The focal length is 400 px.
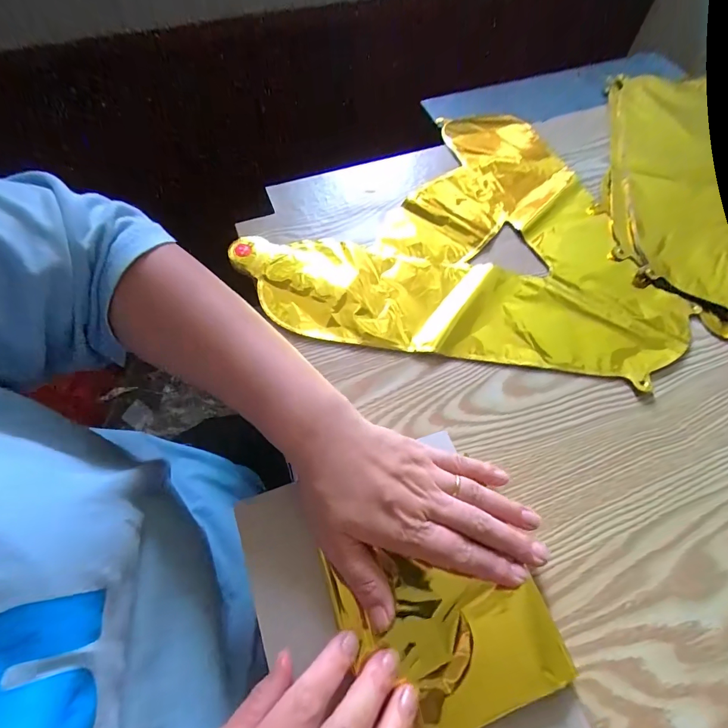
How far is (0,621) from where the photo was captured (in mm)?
143

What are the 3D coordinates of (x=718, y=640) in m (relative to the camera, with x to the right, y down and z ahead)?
(0.222, 0.173, 0.249)

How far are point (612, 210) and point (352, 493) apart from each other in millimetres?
418

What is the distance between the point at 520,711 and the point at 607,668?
2.53 inches

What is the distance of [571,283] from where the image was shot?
0.380 meters

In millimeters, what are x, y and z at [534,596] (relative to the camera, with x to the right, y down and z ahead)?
(103, 141, 241)

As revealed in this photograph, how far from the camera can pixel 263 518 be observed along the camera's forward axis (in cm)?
28.5

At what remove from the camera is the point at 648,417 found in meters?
0.318

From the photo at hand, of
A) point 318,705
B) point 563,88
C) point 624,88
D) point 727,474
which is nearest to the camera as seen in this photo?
point 318,705

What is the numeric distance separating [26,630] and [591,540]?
31.0 centimetres

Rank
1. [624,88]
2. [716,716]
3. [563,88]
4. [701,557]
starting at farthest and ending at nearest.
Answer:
[563,88]
[624,88]
[701,557]
[716,716]

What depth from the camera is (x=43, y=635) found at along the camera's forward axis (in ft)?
0.502

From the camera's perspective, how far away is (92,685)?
0.166 meters

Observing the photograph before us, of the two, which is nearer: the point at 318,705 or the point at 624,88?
the point at 318,705

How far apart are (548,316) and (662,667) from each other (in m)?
0.255

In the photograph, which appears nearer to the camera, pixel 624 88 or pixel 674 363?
pixel 674 363

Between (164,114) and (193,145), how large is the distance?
0.035 meters

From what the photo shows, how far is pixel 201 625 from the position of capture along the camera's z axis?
0.291 m

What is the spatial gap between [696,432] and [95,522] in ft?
1.348

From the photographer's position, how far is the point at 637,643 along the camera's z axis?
24.6 centimetres

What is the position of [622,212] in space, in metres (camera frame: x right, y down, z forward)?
(0.280, -0.164, 0.431)

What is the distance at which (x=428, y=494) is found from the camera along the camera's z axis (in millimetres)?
250
